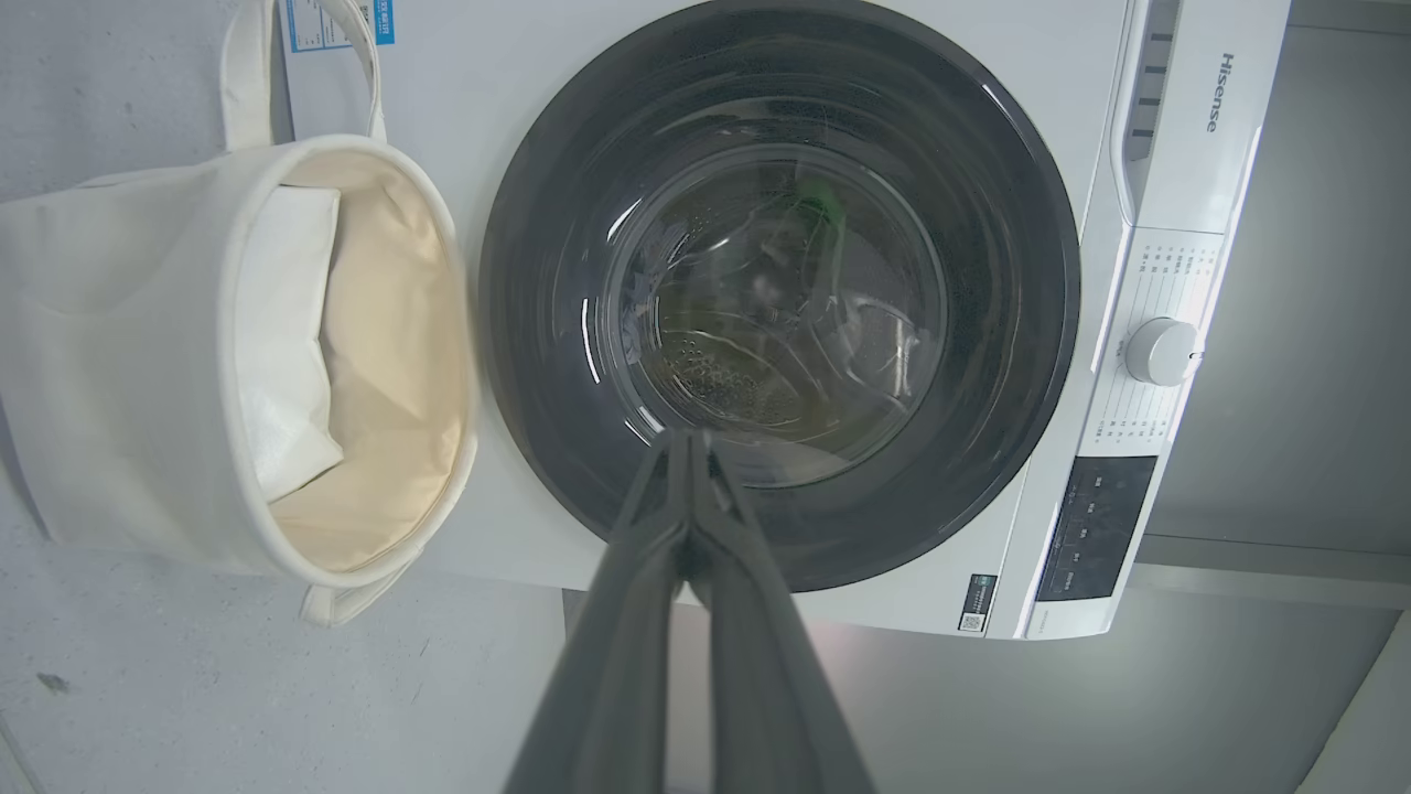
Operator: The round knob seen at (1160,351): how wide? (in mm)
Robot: approximately 53 millimetres
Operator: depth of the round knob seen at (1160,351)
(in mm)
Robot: approximately 436 millimetres
